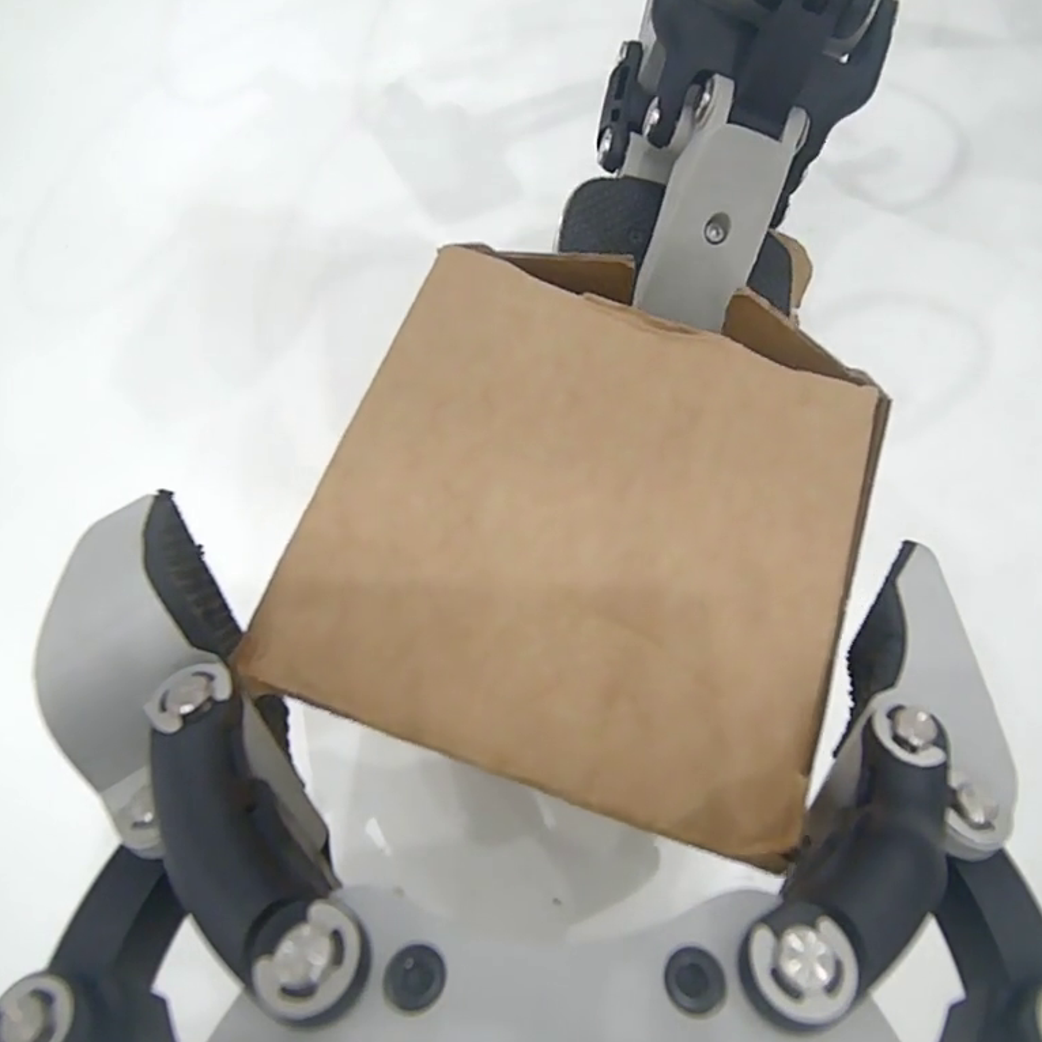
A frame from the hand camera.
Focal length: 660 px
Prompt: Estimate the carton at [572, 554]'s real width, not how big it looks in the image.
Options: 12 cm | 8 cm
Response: 8 cm

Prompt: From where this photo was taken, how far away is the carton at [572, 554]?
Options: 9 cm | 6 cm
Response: 9 cm

